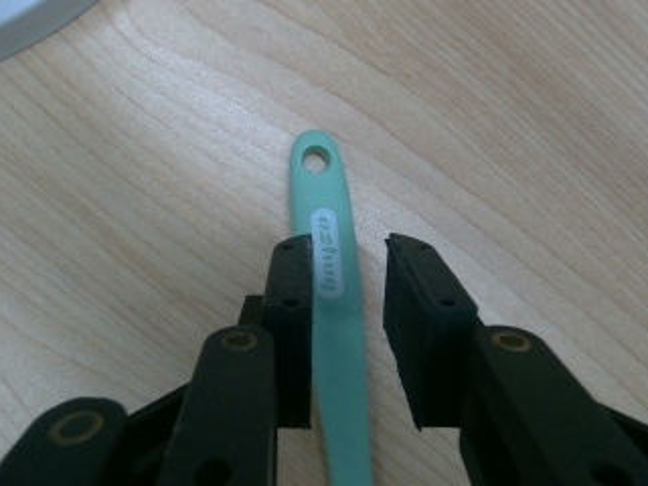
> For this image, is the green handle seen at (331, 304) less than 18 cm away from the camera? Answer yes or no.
yes
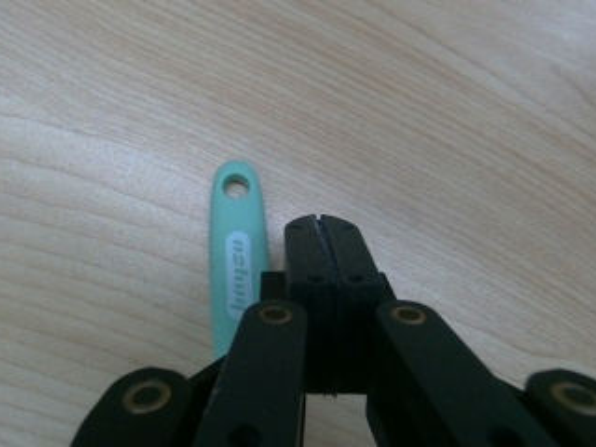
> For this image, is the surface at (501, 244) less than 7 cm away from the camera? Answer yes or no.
no
